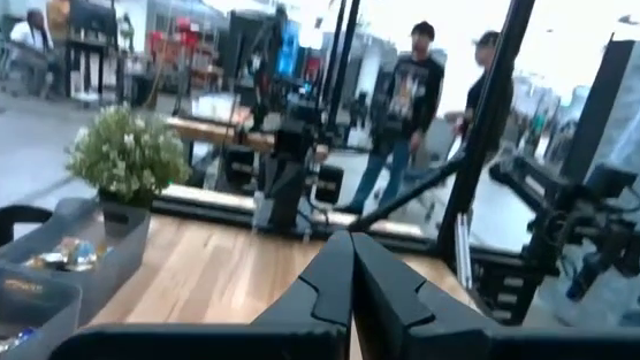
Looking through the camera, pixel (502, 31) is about 74.0 cm away.
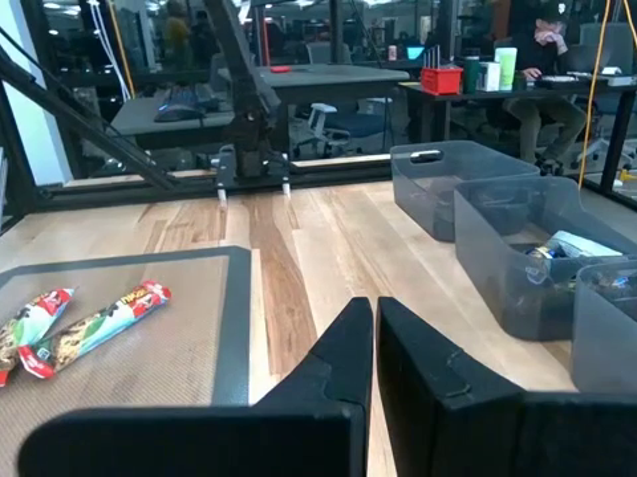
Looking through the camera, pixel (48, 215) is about 69.5 cm away.
